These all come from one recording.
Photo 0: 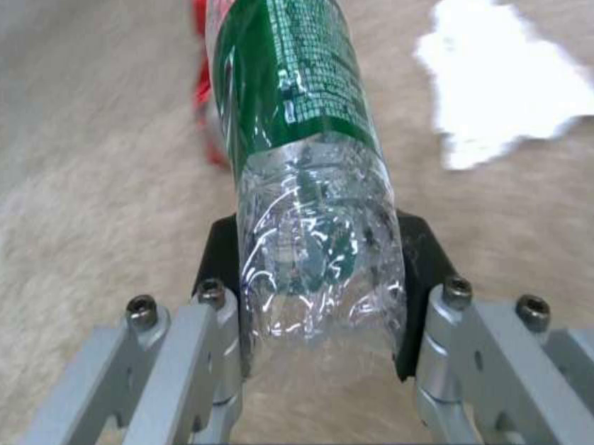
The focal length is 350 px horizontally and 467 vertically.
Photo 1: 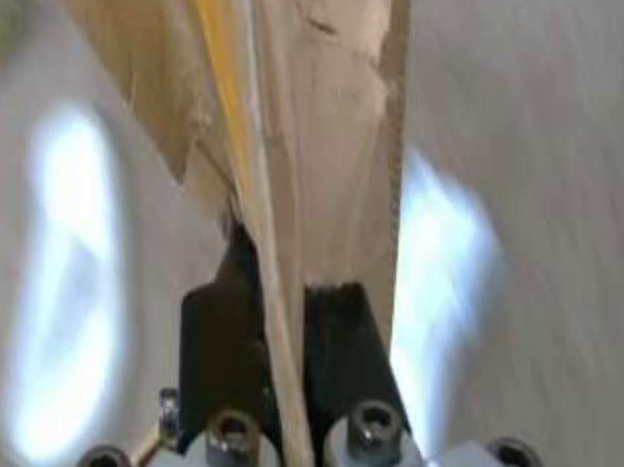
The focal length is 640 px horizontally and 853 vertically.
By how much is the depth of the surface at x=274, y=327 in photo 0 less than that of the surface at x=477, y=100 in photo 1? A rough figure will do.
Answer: 40 cm.
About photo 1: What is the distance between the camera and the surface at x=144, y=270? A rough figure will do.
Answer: About 51 cm.
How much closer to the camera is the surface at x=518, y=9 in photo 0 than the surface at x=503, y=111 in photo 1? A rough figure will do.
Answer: 21 cm.
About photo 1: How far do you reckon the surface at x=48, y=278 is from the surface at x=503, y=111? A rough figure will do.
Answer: About 36 cm.
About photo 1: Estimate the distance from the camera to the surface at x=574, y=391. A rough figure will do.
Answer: About 40 cm.
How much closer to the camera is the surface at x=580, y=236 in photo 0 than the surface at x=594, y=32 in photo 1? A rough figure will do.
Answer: 29 cm.
